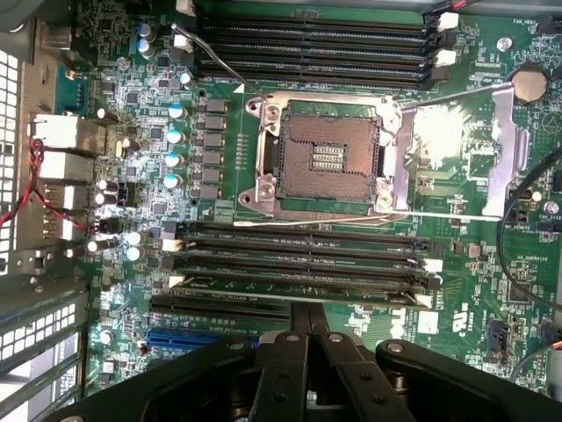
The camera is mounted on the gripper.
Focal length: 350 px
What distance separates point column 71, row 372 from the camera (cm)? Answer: 20.8 cm.
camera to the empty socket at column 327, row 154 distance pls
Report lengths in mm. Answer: 207 mm.
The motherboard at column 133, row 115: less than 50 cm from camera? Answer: Yes.
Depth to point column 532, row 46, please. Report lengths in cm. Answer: 20.2 cm.
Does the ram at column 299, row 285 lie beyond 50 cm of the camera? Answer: No.
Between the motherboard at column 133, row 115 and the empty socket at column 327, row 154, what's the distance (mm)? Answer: 122 mm.
